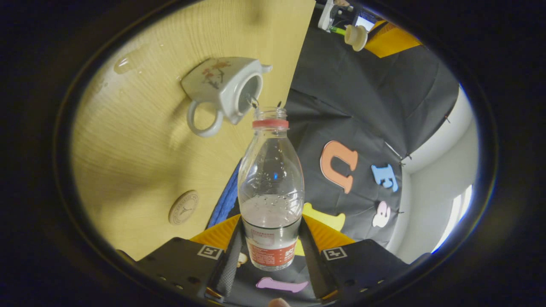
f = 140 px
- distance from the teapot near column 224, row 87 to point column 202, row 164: 8 inches
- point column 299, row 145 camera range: 31 inches
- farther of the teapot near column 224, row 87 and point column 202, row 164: point column 202, row 164
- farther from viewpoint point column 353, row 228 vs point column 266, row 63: point column 353, row 228
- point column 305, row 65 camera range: 28 inches
